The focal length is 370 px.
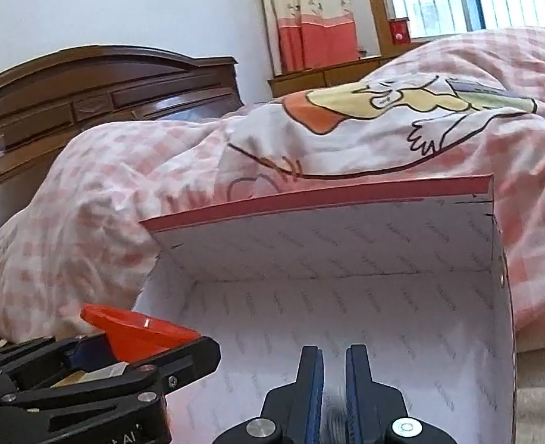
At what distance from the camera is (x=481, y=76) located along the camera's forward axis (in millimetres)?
414

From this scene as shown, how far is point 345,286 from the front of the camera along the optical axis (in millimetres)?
277

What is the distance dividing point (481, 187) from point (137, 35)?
1.75 metres

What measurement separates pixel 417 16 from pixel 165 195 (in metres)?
2.88

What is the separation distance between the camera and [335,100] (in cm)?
33.5

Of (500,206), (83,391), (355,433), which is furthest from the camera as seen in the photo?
(500,206)

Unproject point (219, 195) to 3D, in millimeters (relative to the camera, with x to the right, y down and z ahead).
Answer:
(-51, -26, 347)

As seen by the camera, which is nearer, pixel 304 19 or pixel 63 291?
pixel 63 291

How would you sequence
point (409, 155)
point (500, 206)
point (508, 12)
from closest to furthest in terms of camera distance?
point (500, 206)
point (409, 155)
point (508, 12)

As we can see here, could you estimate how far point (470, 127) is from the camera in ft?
0.80

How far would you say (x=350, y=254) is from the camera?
0.26 meters

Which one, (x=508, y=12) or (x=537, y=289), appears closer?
(x=537, y=289)

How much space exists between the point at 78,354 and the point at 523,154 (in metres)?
0.32

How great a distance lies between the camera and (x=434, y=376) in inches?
7.78

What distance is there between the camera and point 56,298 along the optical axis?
37.2 centimetres

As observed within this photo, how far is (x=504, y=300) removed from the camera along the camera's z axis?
16.8cm

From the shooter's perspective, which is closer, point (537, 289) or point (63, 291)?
point (537, 289)

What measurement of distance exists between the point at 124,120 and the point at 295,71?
1466mm

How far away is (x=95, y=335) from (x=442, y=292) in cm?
22.8

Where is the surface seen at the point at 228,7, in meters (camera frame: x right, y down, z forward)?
(-0.341, -1.393, 2.086)

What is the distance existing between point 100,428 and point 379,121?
0.29 m

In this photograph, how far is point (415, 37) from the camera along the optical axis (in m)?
2.47

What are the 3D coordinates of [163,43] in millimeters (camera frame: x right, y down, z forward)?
(-577, -897, 1635)
